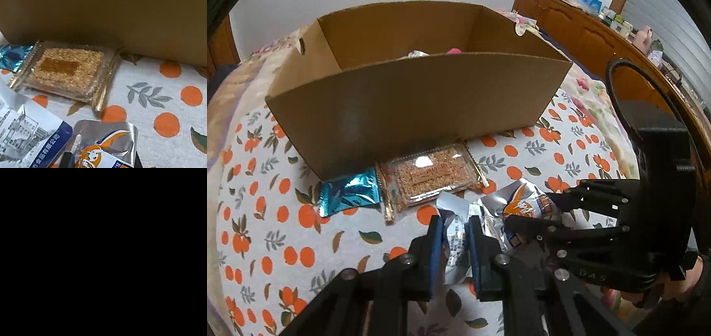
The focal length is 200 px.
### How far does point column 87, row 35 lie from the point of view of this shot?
about 0.183 metres

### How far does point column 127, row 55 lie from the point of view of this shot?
about 0.191 metres

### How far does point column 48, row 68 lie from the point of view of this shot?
about 0.178 metres

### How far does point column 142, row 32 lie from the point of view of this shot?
about 0.157 metres

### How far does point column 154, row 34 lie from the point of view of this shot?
about 0.154 metres

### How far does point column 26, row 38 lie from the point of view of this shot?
about 0.224 metres

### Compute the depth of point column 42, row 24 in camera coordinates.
about 0.190 metres

